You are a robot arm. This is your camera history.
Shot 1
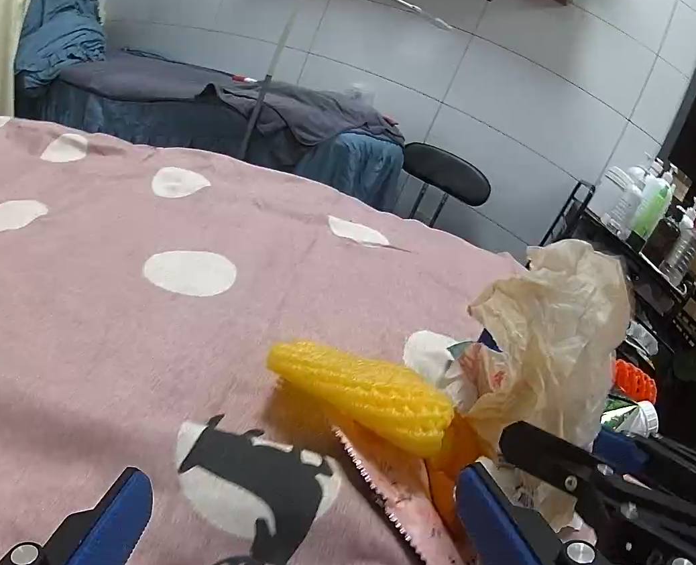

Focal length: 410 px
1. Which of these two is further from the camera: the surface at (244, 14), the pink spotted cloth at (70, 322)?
The surface at (244, 14) lies farther out.
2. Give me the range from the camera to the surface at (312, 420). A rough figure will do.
20 centimetres, roughly.
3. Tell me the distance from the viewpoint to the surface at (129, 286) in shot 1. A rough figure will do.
Roughly 25 centimetres from the viewpoint.
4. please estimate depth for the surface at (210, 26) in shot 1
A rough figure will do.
I'd estimate 168 centimetres.
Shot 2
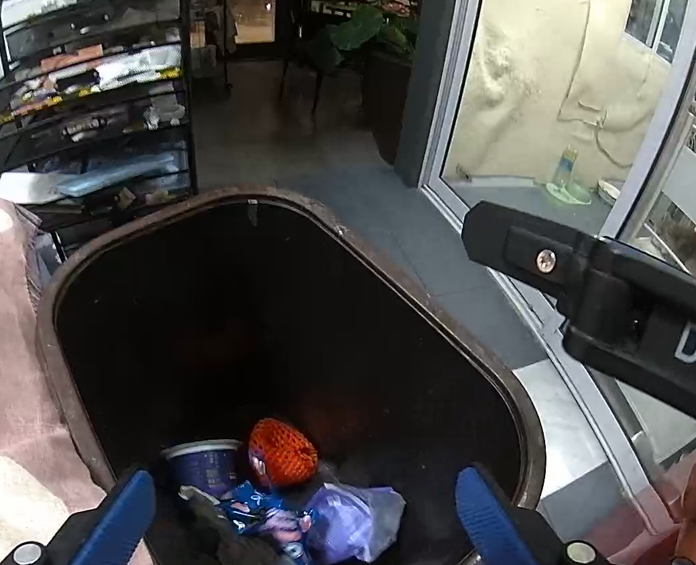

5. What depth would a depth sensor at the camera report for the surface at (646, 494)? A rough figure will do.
Looks like 77 centimetres.
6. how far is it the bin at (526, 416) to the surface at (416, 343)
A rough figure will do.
It comes to 9 centimetres.
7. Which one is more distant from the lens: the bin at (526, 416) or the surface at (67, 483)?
The bin at (526, 416) is further.
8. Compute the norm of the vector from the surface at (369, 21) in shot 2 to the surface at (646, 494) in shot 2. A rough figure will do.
My estimate is 210 centimetres.
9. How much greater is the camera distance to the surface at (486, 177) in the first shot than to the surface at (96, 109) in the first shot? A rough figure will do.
The surface at (486, 177) in the first shot is farther by 27 centimetres.
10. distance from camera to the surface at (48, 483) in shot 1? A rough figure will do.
About 12 centimetres.
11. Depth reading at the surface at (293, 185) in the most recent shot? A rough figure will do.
Looks like 163 centimetres.
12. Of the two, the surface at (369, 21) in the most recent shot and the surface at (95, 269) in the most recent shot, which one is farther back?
The surface at (369, 21) in the most recent shot is the more distant one.
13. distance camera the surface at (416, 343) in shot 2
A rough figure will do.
About 26 centimetres.
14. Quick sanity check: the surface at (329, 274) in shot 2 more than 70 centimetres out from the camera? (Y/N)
N
